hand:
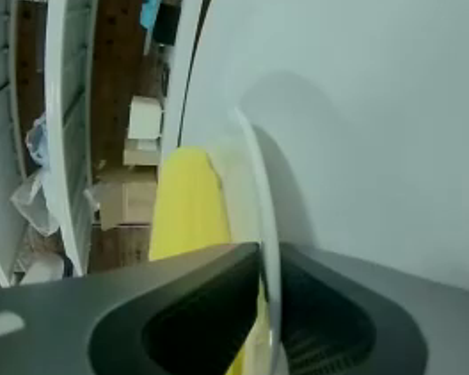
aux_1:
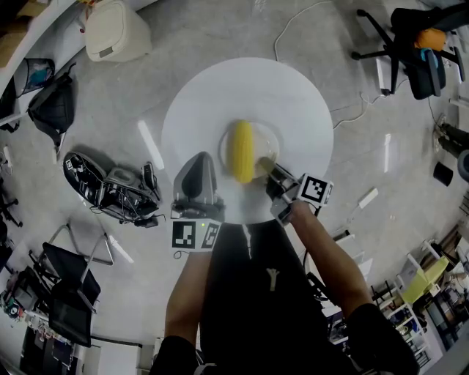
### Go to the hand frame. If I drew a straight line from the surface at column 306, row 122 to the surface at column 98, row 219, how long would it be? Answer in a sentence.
The actual distance between the surface at column 306, row 122 and the surface at column 98, row 219 is close to 1.920 m.

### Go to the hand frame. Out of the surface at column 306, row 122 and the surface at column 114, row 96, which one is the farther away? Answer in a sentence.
Comparing how far the surface at column 306, row 122 and the surface at column 114, row 96 are from the camera, the farther is the surface at column 114, row 96.

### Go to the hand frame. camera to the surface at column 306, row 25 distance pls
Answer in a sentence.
The surface at column 306, row 25 has a depth from the camera of 0.096 m.

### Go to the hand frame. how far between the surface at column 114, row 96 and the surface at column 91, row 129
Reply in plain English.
Straight-line distance, the surface at column 114, row 96 to the surface at column 91, row 129: 0.245 m.

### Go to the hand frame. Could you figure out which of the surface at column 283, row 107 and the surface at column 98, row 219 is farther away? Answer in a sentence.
When the surface at column 283, row 107 and the surface at column 98, row 219 are compared by camera distance, the farther is the surface at column 98, row 219.

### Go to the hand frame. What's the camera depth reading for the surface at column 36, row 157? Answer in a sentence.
Looking through the camera, the surface at column 36, row 157 is about 0.882 m away.

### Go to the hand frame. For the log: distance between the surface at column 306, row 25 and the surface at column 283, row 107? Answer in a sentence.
As the crow flies, the surface at column 306, row 25 to the surface at column 283, row 107 is 0.042 m.

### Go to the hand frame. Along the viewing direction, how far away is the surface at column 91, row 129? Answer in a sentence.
The depth of the surface at column 91, row 129 is 1.467 m.

